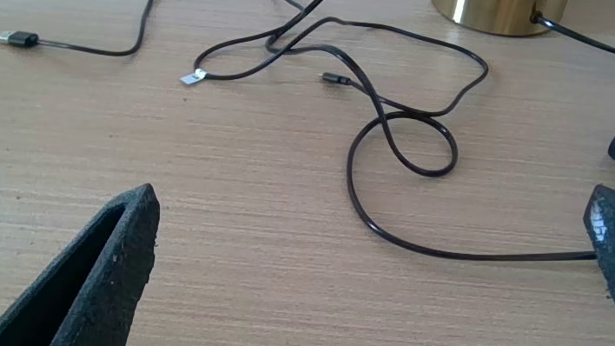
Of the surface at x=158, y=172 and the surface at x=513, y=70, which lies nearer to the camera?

the surface at x=158, y=172

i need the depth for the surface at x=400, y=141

15.2 inches

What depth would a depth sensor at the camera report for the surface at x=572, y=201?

13.8 inches

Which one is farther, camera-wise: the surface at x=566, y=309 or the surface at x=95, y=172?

the surface at x=95, y=172

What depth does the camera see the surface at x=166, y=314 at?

11.0 inches

